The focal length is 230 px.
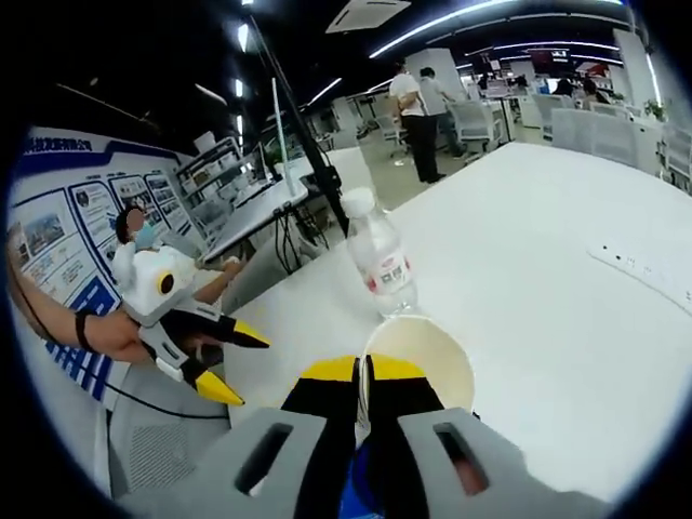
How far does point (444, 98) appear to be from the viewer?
98.69 inches

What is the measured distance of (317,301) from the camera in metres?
0.387

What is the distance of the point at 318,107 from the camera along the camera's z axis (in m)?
4.180

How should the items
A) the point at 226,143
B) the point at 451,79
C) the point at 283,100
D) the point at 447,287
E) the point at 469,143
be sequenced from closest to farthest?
the point at 447,287 < the point at 283,100 < the point at 469,143 < the point at 451,79 < the point at 226,143

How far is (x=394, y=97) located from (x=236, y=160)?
3170 millimetres

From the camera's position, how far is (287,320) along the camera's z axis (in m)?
0.373

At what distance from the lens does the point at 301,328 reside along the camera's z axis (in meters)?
0.346

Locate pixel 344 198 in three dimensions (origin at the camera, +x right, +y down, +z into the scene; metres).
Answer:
(-0.011, -0.053, 0.214)

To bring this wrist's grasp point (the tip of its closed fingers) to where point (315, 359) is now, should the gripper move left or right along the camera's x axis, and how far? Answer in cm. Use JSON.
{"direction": "left", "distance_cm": 6.8}

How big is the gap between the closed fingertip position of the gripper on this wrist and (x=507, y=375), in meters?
0.165

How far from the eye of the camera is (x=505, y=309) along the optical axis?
233mm

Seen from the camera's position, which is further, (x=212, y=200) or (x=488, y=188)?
(x=212, y=200)

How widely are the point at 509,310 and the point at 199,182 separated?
4818 mm

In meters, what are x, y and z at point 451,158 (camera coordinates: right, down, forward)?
(1.405, -1.406, 2.964)

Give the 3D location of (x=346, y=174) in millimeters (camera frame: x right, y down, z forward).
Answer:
(-83, -666, 1849)

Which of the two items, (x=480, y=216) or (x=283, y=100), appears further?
(x=283, y=100)

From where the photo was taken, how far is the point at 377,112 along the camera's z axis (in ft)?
14.384

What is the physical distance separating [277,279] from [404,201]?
1.810m

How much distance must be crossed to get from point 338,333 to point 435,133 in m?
2.706

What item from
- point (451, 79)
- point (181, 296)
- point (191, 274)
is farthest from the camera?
point (451, 79)

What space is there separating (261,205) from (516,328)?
22.21 inches

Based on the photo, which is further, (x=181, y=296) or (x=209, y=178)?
(x=209, y=178)

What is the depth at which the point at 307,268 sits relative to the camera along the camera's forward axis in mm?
488

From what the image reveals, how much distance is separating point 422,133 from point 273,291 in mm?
2486

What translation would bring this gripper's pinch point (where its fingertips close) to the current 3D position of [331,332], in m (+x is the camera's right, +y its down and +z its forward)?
(-0.048, 0.060, 0.189)

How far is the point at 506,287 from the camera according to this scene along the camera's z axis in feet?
0.844

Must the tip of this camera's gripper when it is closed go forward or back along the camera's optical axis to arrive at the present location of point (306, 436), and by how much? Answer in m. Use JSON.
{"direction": "back", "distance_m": 0.083}
